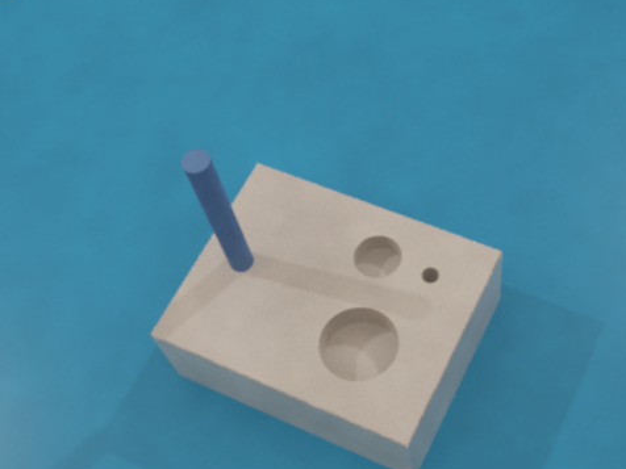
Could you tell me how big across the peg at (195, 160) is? 1.0 centimetres
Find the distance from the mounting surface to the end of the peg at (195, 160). 6.6 centimetres
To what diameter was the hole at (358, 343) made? 3.0 centimetres
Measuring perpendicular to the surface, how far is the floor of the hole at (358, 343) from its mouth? 1.3 centimetres
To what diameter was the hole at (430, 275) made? 0.7 centimetres
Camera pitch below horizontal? 58°
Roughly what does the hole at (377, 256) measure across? 1.9 centimetres
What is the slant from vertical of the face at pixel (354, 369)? 90°
